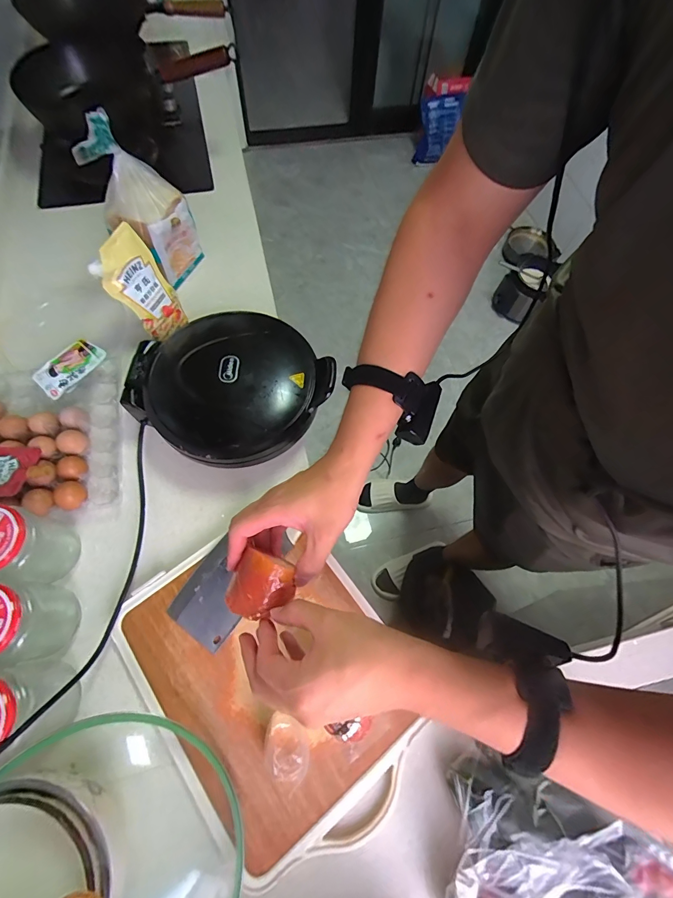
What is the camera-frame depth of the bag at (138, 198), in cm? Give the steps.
Edges: (79, 142), (197, 267)
Actual size across the view ≈ 31.5 cm
Size in the image = √((197 − 79)² + (267 − 142)²) = 172 px
Focal length ≈ 380 px
Depth = focal length × actual size / size in the image = 380 × 31.5 / 172 = 69.6 cm
